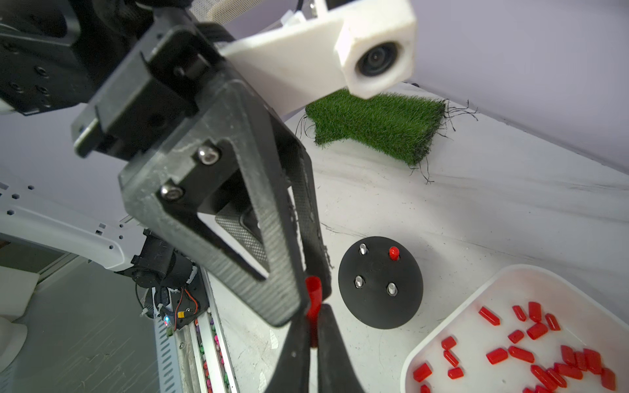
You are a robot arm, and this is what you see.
distance from camera to the marble bench at x=476, y=210?
0.40 m
The white tray at x=494, y=296 or the surface at x=359, y=89, farther from camera?
the white tray at x=494, y=296
Work out how far the surface at x=204, y=308 is from the surface at x=549, y=229.
0.62 m
For my depth test, please say which of the fitted red sleeve at x=393, y=252 and the surface at x=176, y=343 is the farther object.
the surface at x=176, y=343
Can you measure the marble bench at x=476, y=210 to the loose red sleeves at x=520, y=353?
0.20 m
